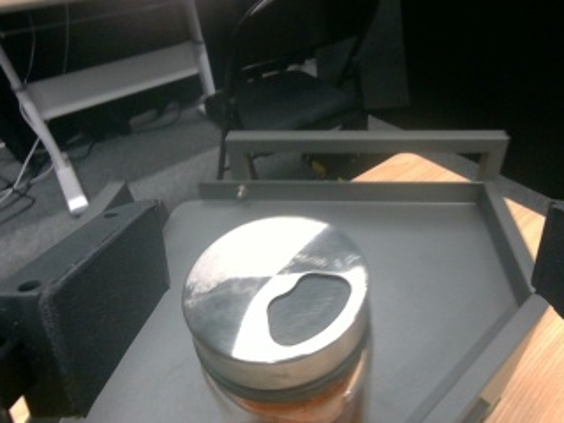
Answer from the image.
pixel x=11, y=27 camera range - 1.96m
closest between pixel x=51, y=53 and pixel x=441, y=192 - pixel x=441, y=192
farther object (pixel x=71, y=168 | pixel x=272, y=96) - pixel x=71, y=168
